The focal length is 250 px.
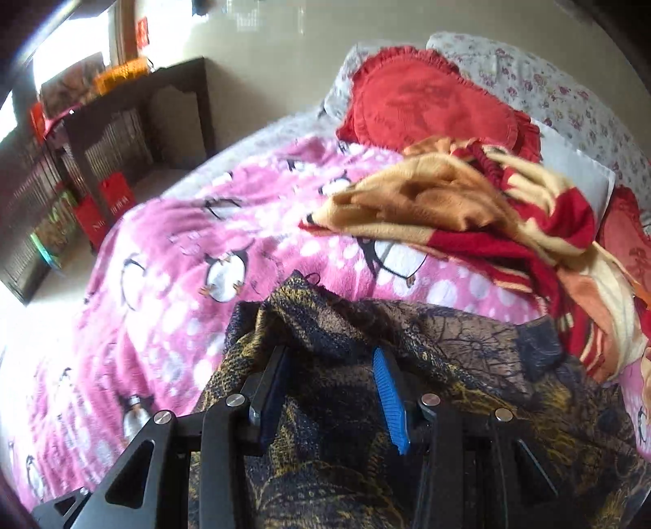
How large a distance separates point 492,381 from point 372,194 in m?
0.133

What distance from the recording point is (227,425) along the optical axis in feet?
0.202

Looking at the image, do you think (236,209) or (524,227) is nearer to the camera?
(524,227)

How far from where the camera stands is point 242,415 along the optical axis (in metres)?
0.069

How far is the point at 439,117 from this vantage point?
357 millimetres

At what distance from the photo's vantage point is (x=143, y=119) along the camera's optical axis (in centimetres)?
115.3

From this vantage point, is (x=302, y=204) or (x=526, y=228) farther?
(x=302, y=204)

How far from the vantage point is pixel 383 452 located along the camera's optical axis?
3.45 inches

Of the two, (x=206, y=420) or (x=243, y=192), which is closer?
(x=206, y=420)

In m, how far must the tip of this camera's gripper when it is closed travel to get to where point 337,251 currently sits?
0.072

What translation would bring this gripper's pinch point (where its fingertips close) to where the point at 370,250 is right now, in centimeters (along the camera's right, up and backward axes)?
(2.7, 6.1, -3.3)

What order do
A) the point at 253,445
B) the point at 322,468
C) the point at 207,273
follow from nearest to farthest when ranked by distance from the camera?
the point at 253,445, the point at 322,468, the point at 207,273

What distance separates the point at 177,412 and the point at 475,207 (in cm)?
23.8

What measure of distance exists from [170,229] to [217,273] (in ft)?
0.276

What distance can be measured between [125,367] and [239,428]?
0.496ft

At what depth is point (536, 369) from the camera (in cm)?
10.3

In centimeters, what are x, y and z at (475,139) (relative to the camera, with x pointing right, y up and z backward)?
(19.4, 19.5, -24.5)

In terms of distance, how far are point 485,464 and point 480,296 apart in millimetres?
116

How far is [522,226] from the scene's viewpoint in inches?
5.40

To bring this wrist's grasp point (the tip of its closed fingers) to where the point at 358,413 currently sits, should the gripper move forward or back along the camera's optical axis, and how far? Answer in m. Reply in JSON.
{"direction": "back", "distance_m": 0.030}

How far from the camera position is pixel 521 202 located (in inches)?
5.78

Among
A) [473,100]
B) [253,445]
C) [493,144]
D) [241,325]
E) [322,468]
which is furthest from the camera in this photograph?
[473,100]

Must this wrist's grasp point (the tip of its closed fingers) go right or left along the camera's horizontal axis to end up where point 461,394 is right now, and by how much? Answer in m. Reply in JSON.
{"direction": "right", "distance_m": 0.062}

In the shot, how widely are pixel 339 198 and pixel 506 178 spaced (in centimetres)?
15.9

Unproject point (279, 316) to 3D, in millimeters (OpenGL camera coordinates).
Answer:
(-23, -14, -117)

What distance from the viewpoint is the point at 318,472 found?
3.33 inches

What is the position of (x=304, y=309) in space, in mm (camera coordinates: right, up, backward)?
(-11, -10, -117)
